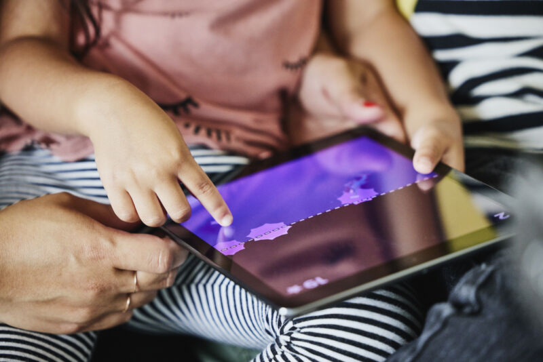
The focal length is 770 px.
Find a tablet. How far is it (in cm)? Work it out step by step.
Pixel: (341, 222)
Edge pixels: (173, 238), (507, 203)
Span in pixels = sqrt((507 - 173)^2 + (238 - 203)^2) = 336 px
Real span: about 25.0 cm
Depth = focal length * real span / span in pixels = 770 * 25.0 / 336 = 57.3 cm
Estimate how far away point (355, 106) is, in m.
0.74
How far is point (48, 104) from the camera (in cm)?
63.3
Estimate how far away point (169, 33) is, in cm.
72.7
